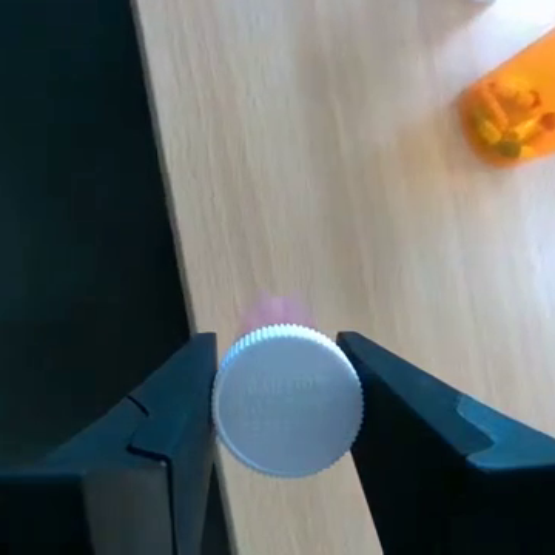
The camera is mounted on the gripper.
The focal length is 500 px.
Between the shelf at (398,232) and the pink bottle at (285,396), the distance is 0.12 meters.
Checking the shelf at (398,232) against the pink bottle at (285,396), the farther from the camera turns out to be the shelf.
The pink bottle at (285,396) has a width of 0.03 meters.
